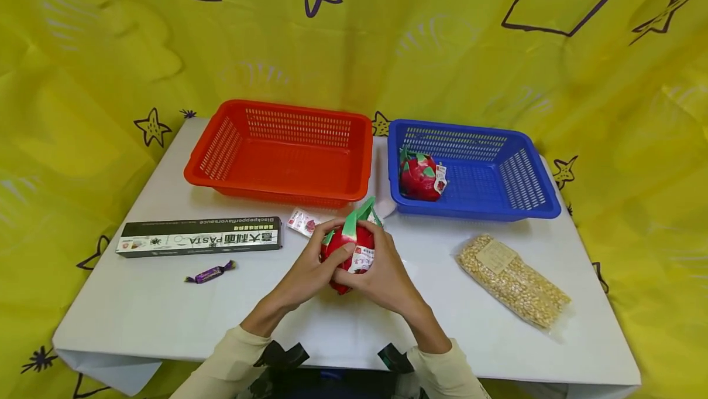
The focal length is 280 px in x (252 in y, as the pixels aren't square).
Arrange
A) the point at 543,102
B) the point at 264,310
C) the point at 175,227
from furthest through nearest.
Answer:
the point at 543,102, the point at 175,227, the point at 264,310

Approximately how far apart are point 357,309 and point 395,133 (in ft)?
1.372

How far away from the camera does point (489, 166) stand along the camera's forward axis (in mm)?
728

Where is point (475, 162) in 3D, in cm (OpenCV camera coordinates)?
(32.0, -10.9, 73.1)

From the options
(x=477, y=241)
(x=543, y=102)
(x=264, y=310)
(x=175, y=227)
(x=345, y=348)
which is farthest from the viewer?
(x=543, y=102)

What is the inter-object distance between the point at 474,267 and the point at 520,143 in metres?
0.357

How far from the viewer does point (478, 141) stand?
0.712m

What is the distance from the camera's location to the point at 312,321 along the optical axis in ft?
1.600

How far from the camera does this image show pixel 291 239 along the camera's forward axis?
0.572 metres

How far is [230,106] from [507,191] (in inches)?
27.11

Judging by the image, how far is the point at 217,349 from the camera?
34.9 cm

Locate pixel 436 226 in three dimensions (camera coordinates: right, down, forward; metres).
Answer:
(0.186, 0.068, 0.621)

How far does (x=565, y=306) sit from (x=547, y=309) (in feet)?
0.152

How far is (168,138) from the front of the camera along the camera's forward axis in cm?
71.5

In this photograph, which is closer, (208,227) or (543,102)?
(208,227)

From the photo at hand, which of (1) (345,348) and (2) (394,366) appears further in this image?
(1) (345,348)

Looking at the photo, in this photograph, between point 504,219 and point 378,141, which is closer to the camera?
point 504,219

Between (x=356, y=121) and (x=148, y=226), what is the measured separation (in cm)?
48.5

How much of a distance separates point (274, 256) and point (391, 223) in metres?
0.258

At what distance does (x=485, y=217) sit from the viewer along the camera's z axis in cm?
64.4

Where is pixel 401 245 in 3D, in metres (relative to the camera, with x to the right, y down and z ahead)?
(0.105, 0.112, 0.603)

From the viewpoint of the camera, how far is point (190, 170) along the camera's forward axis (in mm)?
518

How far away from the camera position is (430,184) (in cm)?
58.3
